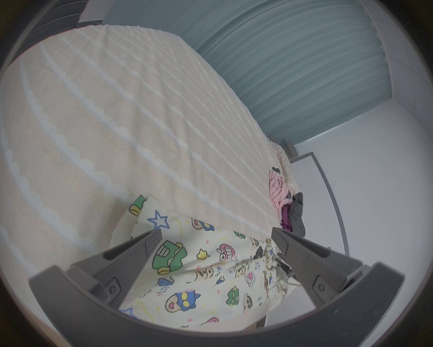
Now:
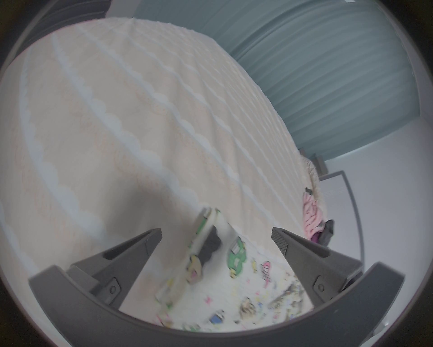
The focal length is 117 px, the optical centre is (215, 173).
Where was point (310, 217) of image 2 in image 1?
[276, 190]
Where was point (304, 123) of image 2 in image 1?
[271, 111]
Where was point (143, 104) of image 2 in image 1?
[117, 100]
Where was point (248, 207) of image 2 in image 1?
[197, 168]
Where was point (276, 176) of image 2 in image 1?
[231, 151]
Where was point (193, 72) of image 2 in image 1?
[154, 73]
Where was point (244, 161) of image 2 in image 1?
[194, 136]
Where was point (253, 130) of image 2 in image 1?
[208, 115]
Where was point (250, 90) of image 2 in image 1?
[212, 83]
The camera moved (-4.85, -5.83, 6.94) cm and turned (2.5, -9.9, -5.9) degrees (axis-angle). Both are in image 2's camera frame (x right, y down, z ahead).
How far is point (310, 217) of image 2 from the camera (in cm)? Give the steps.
In image 1: (276, 190)
Lens distortion: too large to triangulate
Estimated depth ≈ 44.5 cm
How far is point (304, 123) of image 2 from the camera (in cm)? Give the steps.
In image 1: (271, 111)
Lens distortion: too large to triangulate
Estimated depth ≈ 107.1 cm
